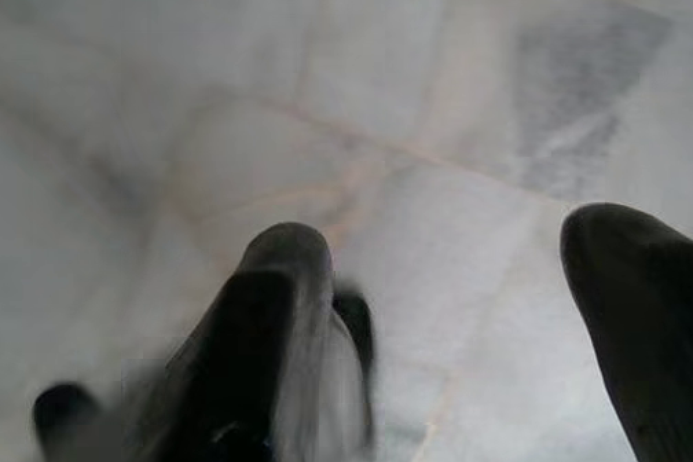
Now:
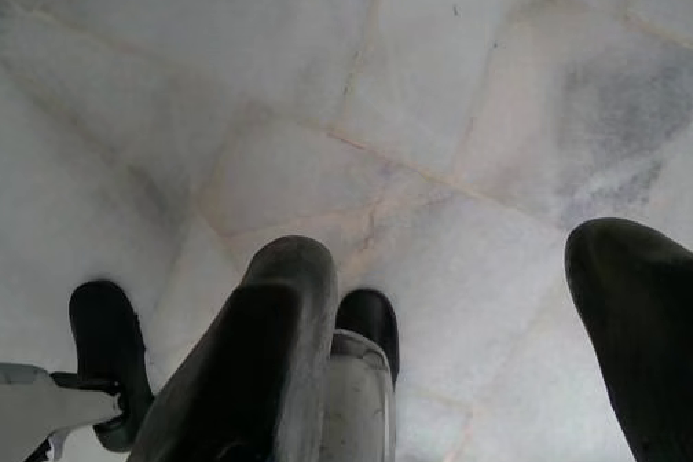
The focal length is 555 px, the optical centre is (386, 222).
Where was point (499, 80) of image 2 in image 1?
[453, 48]
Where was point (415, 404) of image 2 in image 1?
[395, 374]
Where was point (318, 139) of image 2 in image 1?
[279, 118]
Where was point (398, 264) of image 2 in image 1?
[367, 236]
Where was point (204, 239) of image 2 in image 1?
[171, 227]
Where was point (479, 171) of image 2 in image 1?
[440, 138]
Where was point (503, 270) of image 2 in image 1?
[471, 233]
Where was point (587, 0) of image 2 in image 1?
out of view
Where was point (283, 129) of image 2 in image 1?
[244, 111]
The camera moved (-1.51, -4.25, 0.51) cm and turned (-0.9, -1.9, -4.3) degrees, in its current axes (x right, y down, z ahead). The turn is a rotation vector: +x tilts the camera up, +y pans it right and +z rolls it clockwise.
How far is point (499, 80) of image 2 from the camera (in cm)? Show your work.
In image 1: (453, 48)
Lens distortion: small
Without the rotation = (453, 48) rotated by (0.9, 1.9, 4.3) degrees = (485, 44)
Parallax in y = 44 - 80 = -36 px
Pixels from centre = 44 - 222 = -178 px
Depth = (focal length × move down - pixels from centre × move ahead) / parallax = (555 × (-4.25) - (-178) × 0.51) / (-36) = (-2358.75 - (-90.78)) / (-36) = -2267.97 / (-36) = 63.0 cm
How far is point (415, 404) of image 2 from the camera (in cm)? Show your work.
In image 1: (395, 374)
Lens distortion: small
Without the rotation = (395, 374) rotated by (0.9, 1.9, 4.3) degrees = (402, 366)
Parallax in y = 366 - 404 = -38 px
Pixels from centre = 366 - 222 = 144 px
Depth = (focal length × move down - pixels from centre × move ahead) / parallax = (555 × (-4.25) - 144 × 0.51) / (-38) = (-2358.75 - 73.44) / (-38) = -2432.19 / (-38) = 64.0 cm
